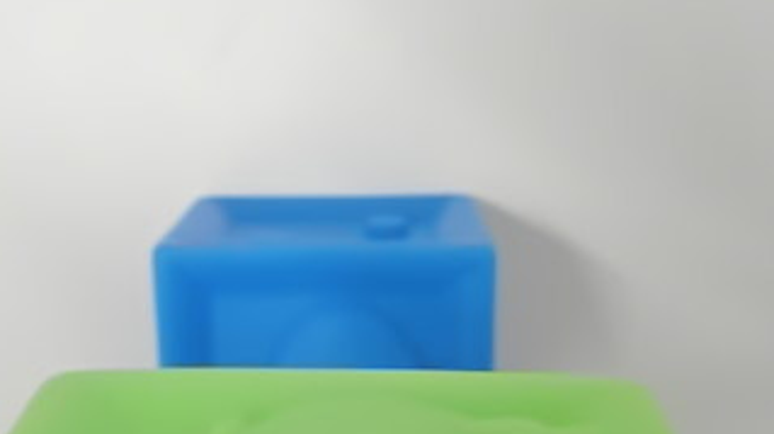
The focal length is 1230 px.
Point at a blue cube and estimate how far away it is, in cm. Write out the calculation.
Position in the image: (270, 282)
Endpoints: (156, 283), (493, 283)
Span in the image = 493 - 156 = 337 px
Real span ≈ 5.3 cm
Depth = focal length * real span / span in the image = 1230 * 5.3 / 337 = 19.3 cm
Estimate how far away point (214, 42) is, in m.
0.232
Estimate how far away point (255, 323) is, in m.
0.195
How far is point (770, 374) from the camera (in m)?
0.249
